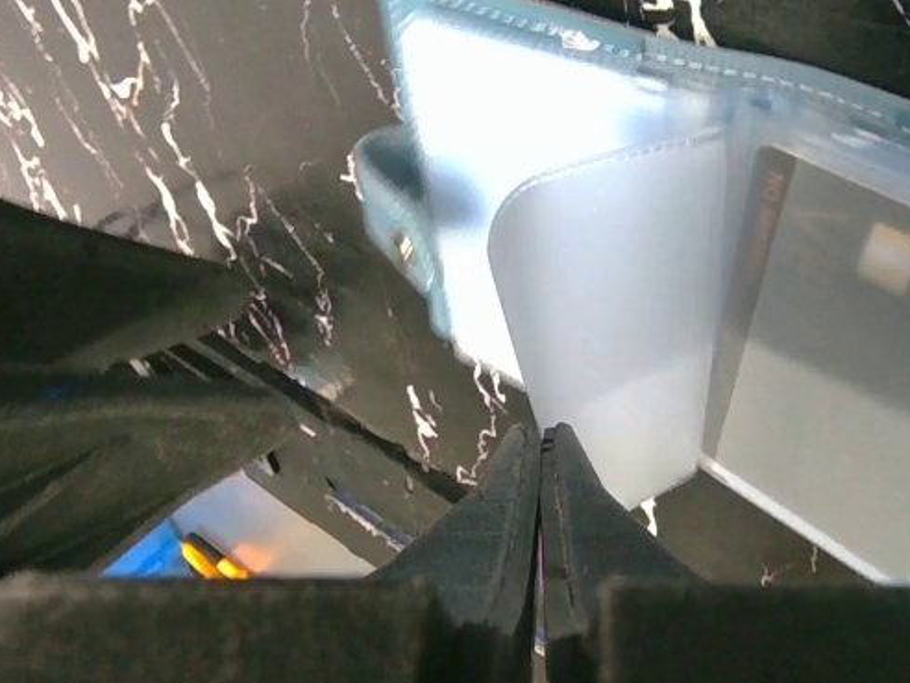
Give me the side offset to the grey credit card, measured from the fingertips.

Right by 5.9 centimetres

